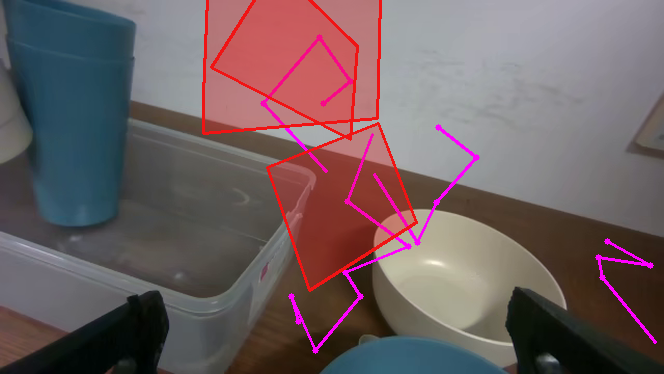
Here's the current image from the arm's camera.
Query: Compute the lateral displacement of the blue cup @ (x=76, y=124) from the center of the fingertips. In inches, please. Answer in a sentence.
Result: It comes to 8.5 in to the left.
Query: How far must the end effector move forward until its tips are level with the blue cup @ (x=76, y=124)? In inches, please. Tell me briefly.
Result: Close to 8.0 in.
